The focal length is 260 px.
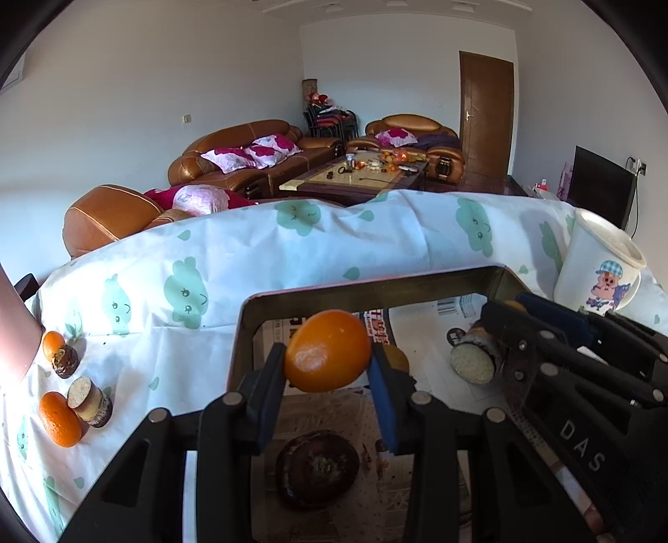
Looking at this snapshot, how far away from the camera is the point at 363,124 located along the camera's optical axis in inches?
140.52

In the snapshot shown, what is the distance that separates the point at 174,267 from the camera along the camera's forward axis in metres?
0.203

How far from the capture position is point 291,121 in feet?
11.168

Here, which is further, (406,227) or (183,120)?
(183,120)

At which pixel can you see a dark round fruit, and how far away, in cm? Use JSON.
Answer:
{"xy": [317, 468], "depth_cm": 9.2}

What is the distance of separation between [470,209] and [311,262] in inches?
6.71

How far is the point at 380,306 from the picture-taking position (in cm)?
18.4

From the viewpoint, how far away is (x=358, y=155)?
2046mm

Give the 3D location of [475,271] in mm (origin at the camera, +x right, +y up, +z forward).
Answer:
(114, 11, 171)

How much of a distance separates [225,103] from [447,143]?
2.844 m

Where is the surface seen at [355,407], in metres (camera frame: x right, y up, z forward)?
(0.018, -0.073, 0.141)

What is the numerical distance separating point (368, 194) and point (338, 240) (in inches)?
48.46

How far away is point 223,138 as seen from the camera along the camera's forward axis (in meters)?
2.217

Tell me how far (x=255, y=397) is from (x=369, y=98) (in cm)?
444.4

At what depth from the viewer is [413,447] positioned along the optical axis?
0.063m

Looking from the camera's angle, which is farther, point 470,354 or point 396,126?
point 396,126

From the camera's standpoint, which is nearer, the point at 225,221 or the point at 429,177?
the point at 225,221

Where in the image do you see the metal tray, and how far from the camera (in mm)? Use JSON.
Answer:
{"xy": [375, 288], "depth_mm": 168}

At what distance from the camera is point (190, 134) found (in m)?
2.061
